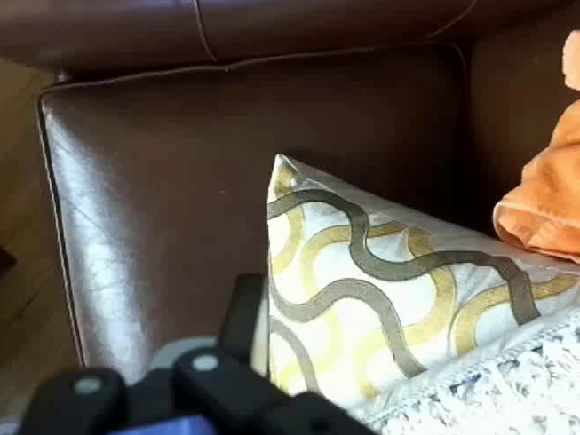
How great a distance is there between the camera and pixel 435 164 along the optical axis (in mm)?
839

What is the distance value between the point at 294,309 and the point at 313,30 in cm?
29.4

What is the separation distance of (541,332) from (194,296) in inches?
17.97

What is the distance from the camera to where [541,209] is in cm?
58.5

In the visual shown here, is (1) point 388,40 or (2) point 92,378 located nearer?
(2) point 92,378

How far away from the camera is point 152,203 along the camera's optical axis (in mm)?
793

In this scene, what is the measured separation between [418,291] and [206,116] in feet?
1.121

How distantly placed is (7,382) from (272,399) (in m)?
1.523

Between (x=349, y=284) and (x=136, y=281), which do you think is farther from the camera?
(x=136, y=281)

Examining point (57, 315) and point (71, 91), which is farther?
point (57, 315)

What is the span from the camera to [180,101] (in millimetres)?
793

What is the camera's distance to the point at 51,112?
0.783 m

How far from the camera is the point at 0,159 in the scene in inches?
53.21

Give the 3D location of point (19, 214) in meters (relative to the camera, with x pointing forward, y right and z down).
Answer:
(1.376, -0.561, -0.006)

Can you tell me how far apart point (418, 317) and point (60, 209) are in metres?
0.457

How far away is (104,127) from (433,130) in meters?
0.404

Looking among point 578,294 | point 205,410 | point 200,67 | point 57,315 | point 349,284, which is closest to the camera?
point 205,410

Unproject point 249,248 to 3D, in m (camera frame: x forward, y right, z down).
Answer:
(0.809, -0.050, 0.038)

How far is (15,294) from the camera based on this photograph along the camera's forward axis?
4.627 ft

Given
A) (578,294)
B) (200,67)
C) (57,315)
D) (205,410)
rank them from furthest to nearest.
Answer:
(57,315), (200,67), (578,294), (205,410)

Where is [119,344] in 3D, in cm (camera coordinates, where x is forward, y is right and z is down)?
(82.3, -21.3, 16.0)

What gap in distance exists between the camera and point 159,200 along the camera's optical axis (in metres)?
0.793

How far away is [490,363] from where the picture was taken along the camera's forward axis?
1.602 feet
